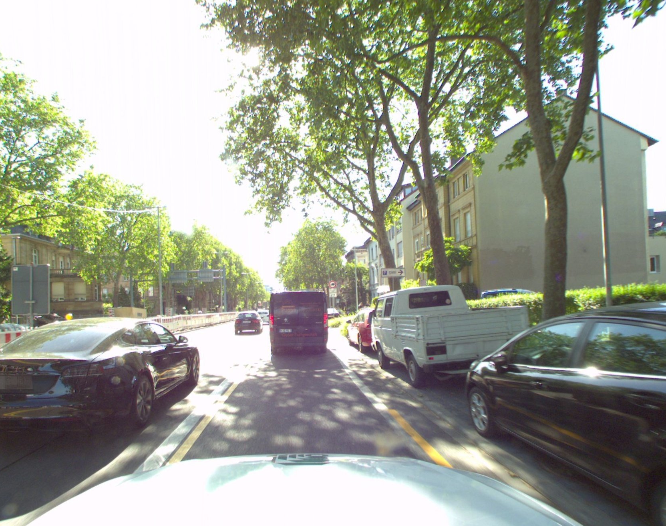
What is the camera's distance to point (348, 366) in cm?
1011

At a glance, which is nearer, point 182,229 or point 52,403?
point 52,403

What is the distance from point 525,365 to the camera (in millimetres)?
3666

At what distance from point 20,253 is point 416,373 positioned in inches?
1989

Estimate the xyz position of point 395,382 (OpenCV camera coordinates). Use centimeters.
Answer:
(122, 238, 776)

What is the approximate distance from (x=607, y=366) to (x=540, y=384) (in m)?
0.53

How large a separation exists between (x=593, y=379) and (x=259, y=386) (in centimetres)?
577

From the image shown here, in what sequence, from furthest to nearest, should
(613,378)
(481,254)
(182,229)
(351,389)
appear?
(182,229)
(481,254)
(351,389)
(613,378)

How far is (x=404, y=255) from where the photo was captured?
1780 inches

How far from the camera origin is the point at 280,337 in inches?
494

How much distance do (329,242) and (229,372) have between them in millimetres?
57523

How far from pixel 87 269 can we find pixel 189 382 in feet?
142

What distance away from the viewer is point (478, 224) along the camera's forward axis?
30.3m

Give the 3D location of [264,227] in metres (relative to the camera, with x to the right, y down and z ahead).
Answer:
(-3.97, -1.93, 21.74)

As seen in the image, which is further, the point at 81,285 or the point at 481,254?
the point at 81,285

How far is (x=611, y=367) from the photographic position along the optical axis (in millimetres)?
3058

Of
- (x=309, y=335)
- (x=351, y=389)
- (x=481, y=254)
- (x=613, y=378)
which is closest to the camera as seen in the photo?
(x=613, y=378)

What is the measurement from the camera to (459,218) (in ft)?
111

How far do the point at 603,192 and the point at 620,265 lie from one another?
74.5 ft

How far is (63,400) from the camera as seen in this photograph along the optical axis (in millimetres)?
3565

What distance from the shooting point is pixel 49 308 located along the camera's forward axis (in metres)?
11.6

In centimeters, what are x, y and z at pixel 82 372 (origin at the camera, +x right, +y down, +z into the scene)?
(-261, 111, 368)

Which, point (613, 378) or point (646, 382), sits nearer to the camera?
point (646, 382)
